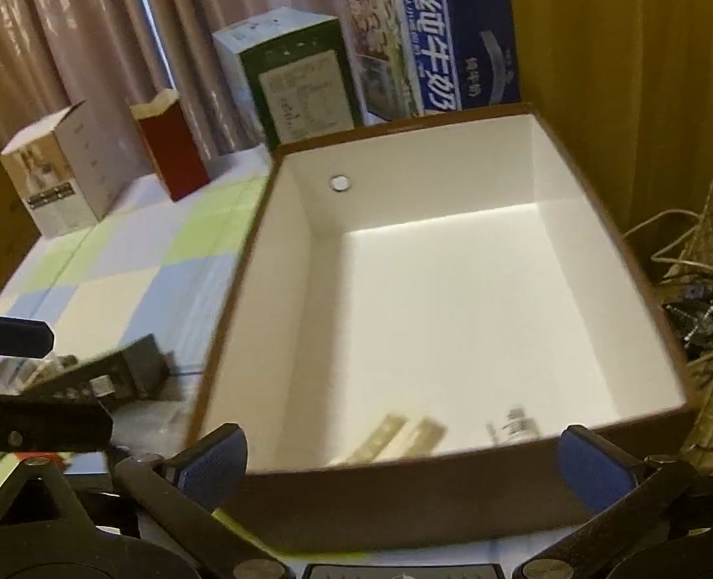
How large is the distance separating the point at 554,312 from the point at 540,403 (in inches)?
3.49

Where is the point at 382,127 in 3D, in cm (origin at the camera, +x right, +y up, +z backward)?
(2.2, 15.0, -43.9)

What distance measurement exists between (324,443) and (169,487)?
273mm

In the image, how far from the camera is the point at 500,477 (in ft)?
0.66

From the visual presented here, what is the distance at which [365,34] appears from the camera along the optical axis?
0.64 metres

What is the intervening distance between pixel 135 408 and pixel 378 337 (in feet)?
0.70

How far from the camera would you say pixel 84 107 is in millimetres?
693

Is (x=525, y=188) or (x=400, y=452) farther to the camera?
(x=525, y=188)

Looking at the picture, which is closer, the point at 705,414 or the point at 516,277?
the point at 516,277

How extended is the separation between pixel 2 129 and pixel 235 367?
1.99 meters

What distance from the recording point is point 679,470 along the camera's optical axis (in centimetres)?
7.4

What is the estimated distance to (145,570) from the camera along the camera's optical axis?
53mm

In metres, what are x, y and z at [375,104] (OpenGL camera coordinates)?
(0.026, 0.283, -0.723)

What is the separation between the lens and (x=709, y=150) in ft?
2.30

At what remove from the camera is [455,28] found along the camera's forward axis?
46.4cm

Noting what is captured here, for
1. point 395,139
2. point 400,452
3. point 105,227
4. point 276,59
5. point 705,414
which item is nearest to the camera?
point 400,452

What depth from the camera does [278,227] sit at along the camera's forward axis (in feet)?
1.34

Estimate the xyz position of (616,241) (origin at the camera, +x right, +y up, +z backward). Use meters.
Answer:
(0.155, 0.030, -0.267)

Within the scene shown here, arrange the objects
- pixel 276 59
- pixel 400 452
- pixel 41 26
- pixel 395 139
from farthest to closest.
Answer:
pixel 41 26
pixel 276 59
pixel 395 139
pixel 400 452

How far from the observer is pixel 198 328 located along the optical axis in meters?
0.47

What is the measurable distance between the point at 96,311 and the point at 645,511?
0.61 metres

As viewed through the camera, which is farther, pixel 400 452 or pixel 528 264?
pixel 528 264

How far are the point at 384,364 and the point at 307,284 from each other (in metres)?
0.13
